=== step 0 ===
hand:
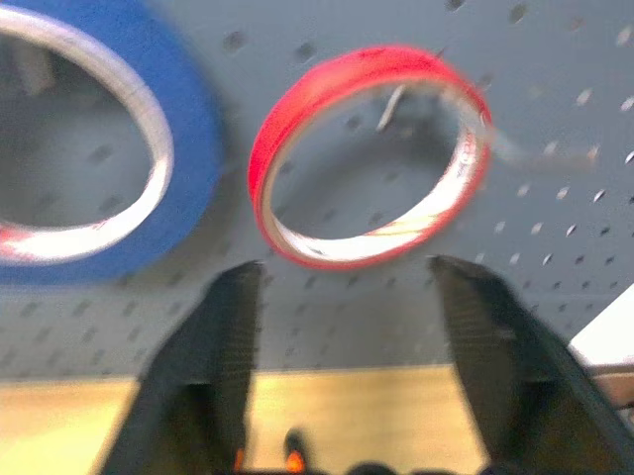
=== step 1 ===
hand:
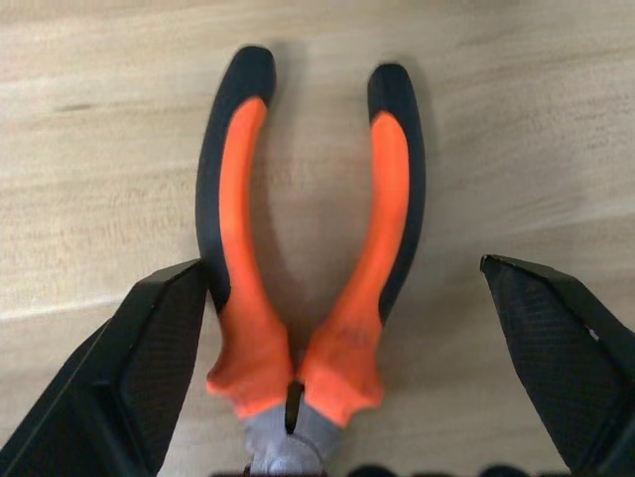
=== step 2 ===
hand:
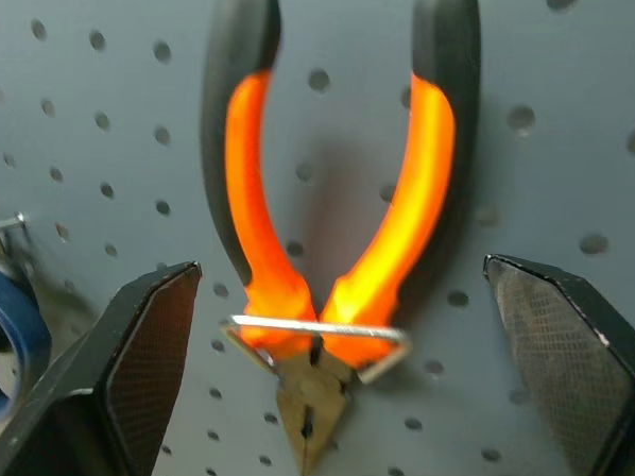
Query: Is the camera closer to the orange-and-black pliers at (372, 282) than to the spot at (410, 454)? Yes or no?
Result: Yes
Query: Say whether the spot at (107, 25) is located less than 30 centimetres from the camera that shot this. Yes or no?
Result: Yes
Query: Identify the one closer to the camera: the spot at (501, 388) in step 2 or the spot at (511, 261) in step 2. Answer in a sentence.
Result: Of the spot at (511, 261) in step 2 and the spot at (501, 388) in step 2, the one nearer the lens is the spot at (511, 261) in step 2.
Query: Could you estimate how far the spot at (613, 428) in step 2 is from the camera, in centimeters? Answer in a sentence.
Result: The depth of the spot at (613, 428) in step 2 is 6.5 centimetres.
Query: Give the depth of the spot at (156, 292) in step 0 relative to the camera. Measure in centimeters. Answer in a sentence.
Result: The estimated depth of the spot at (156, 292) in step 0 from the camera is 20.0 centimetres.
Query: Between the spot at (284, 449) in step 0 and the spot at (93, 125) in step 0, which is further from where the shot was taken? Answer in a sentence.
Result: Between the spot at (93, 125) in step 0 and the spot at (284, 449) in step 0, the one lying at greater depth is the spot at (284, 449) in step 0.
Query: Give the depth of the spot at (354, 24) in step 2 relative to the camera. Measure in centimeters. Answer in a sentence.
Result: The distance between the lens and the spot at (354, 24) in step 2 is 10.1 centimetres.
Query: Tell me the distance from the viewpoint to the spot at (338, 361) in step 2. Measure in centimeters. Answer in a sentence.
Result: The distance between the camera and the spot at (338, 361) in step 2 comes out to 12.5 centimetres.
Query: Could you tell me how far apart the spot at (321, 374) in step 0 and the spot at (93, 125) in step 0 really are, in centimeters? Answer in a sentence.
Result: The segment joining the spot at (321, 374) in step 0 and the spot at (93, 125) in step 0 has a length of 22.8 centimetres.
